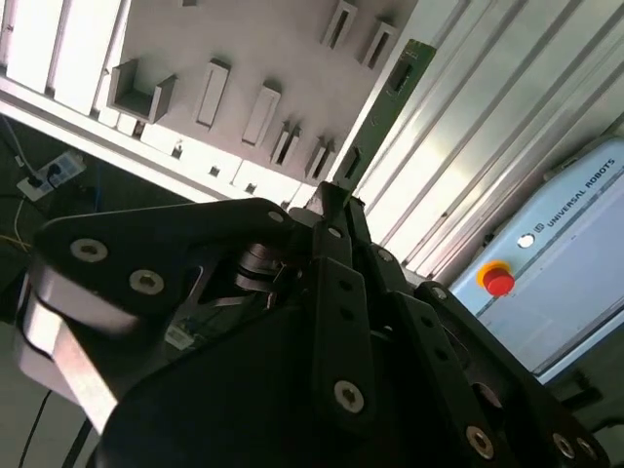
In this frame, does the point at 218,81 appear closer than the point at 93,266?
No

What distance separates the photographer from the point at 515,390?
0.09 m

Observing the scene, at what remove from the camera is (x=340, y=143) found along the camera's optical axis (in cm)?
36.9

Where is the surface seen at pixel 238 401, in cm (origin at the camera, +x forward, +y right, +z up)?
(6.1, -1.2, -2.7)

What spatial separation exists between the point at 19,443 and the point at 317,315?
5.618 feet

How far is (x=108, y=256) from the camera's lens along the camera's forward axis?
0.237ft

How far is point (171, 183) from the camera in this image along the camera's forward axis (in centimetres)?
39.1

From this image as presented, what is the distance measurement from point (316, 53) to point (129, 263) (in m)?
0.30

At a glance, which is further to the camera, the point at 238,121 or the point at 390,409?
the point at 238,121

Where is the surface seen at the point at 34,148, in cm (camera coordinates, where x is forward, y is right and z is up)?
(119.3, -86.3, 26.0)

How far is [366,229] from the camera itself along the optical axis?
14.5cm

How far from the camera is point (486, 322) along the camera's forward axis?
46.1 cm

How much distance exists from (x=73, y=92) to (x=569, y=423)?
0.41 metres

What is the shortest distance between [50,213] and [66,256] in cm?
149.4

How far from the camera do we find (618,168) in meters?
0.36

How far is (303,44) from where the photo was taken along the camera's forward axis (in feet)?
1.05

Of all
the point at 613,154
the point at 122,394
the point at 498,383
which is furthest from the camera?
the point at 613,154

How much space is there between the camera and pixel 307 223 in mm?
128

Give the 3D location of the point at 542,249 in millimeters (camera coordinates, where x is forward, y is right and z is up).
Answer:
(403, 244, -18)

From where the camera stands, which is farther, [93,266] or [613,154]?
[613,154]

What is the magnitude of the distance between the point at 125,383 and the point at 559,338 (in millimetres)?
556

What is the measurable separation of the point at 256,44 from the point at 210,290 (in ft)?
0.90

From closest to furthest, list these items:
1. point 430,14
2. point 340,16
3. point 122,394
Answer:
point 122,394
point 340,16
point 430,14
